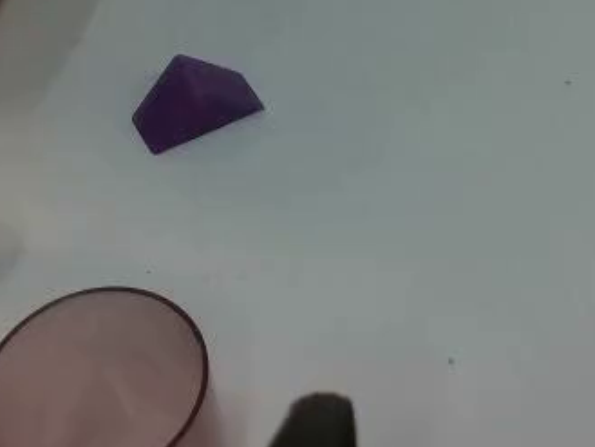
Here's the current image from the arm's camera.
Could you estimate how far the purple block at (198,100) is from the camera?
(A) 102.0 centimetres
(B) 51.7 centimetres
B
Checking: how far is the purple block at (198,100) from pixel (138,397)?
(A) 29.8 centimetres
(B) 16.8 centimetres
B
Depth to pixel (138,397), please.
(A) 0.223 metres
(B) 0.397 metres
B
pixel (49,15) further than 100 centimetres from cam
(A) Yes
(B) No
B
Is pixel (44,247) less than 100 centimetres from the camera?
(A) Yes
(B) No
A
